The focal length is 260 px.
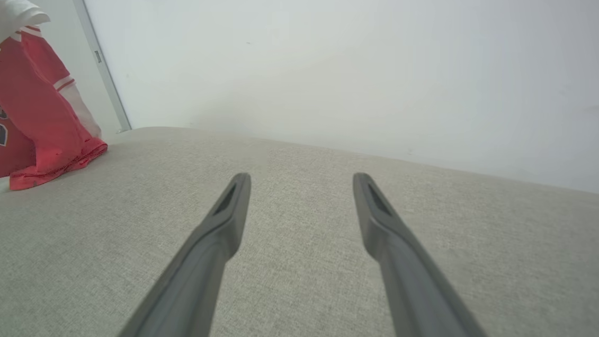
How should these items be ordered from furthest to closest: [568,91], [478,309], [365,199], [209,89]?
[209,89], [568,91], [478,309], [365,199]

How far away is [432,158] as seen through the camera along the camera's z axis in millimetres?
525

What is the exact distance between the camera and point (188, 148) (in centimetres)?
45.8

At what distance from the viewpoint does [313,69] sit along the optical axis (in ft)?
1.797

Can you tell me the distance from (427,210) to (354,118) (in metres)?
0.322

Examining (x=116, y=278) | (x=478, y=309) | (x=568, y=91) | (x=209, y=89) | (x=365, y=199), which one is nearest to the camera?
(x=365, y=199)

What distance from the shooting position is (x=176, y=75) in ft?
2.392

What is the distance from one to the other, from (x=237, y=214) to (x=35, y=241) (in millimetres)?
335

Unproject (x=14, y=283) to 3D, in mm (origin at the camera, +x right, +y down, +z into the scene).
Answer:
(-270, 109, 227)

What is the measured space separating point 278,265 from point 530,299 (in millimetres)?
194

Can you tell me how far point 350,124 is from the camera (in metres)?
0.567

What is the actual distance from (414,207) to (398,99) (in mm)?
293

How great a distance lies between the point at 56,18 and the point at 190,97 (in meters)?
0.459

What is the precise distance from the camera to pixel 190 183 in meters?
0.345

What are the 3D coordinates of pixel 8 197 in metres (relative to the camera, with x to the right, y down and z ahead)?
(-0.430, 0.043, 0.356)

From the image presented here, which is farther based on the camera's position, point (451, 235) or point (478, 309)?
point (451, 235)

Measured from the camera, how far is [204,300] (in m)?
0.065

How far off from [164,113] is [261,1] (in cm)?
49.8

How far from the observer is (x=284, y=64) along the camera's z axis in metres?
0.570

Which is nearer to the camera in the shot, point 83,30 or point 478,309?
point 478,309

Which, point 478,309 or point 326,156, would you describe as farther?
point 326,156

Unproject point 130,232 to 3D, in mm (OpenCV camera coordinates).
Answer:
(-180, 68, 269)

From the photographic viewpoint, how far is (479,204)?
0.932 ft
